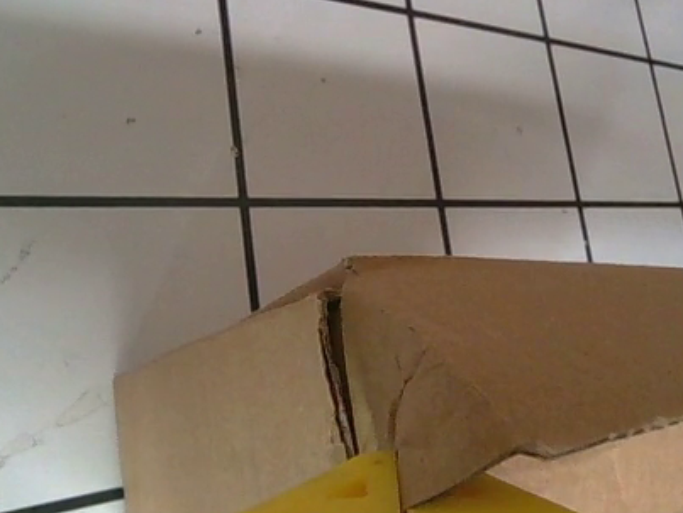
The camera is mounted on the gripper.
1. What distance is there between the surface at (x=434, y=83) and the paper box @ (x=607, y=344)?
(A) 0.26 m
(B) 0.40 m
A
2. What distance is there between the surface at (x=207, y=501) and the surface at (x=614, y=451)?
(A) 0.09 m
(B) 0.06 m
A
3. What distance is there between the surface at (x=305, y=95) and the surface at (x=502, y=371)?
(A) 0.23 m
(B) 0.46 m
A
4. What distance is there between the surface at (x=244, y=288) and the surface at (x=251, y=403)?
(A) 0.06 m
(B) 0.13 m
B
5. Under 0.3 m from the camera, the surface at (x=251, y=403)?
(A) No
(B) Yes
B
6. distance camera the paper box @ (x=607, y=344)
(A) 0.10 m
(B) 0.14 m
A
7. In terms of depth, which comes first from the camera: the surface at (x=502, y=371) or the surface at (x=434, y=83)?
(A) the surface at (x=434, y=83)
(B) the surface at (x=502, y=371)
B
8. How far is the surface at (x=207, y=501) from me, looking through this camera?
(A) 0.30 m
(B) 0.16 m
B
